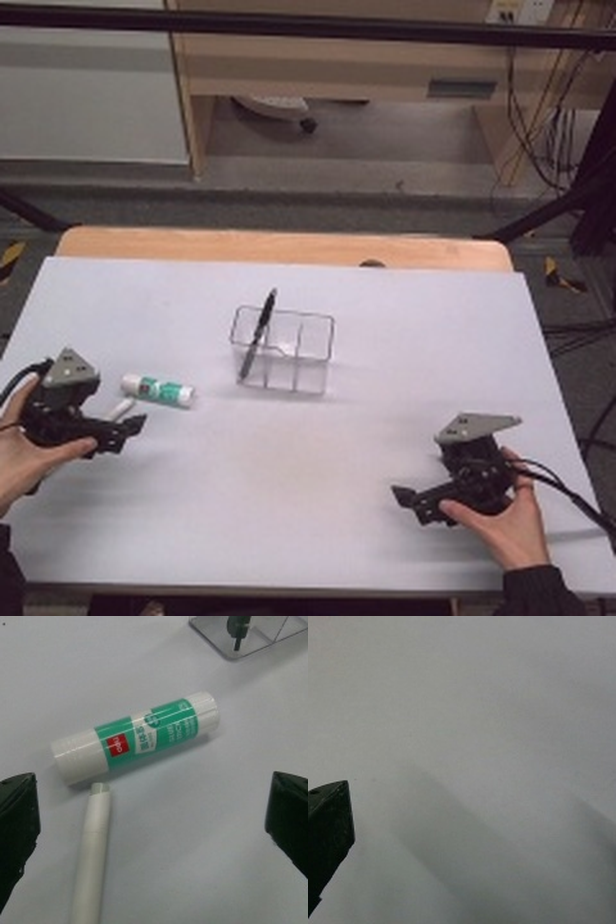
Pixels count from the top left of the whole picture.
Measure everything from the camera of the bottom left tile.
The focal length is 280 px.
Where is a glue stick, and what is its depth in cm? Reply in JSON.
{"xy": [138, 736], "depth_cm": 15.1}
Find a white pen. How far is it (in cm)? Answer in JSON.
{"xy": [92, 852], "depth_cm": 13.8}
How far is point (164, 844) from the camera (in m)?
0.147
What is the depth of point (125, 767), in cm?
16.9
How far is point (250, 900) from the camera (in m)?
0.135
